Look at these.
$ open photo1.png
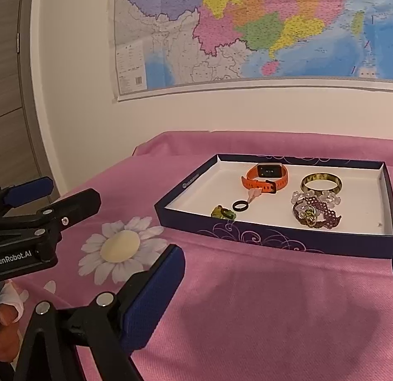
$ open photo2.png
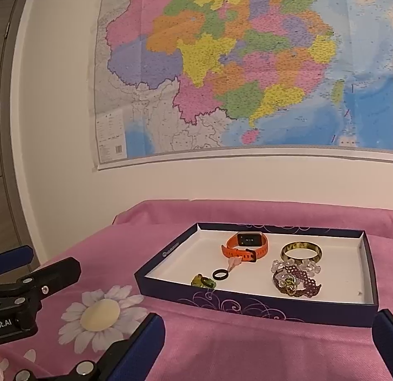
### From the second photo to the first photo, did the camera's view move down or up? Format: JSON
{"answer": "down"}

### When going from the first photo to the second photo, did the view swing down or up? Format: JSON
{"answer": "up"}

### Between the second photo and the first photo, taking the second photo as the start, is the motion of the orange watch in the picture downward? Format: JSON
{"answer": "no"}

